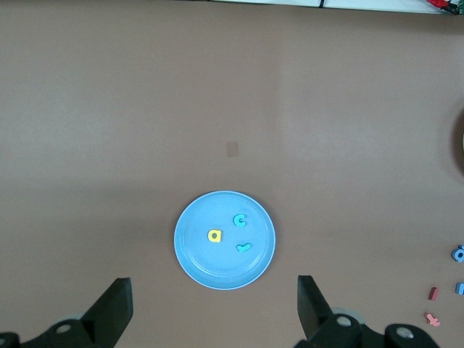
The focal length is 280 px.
- width of the blue plate: 0.20 m
- camera range to the blue plate: 0.57 m
